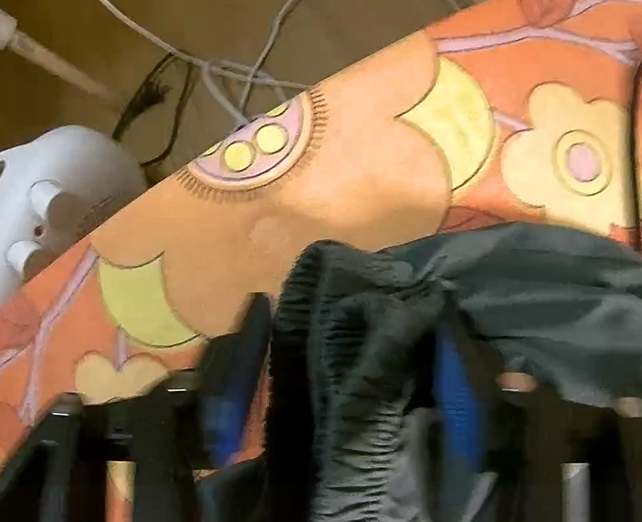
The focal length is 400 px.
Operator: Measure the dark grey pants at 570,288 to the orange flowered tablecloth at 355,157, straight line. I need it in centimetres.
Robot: Roughly 9.0 centimetres.
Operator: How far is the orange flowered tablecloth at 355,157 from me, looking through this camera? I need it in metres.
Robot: It's 0.144 metres away.
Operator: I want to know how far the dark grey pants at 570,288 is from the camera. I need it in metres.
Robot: Depth: 0.117 metres.
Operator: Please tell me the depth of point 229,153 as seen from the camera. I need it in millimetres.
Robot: Looks like 151 millimetres.
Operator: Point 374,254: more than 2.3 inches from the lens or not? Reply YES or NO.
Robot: YES
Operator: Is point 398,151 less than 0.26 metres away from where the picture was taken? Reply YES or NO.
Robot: YES
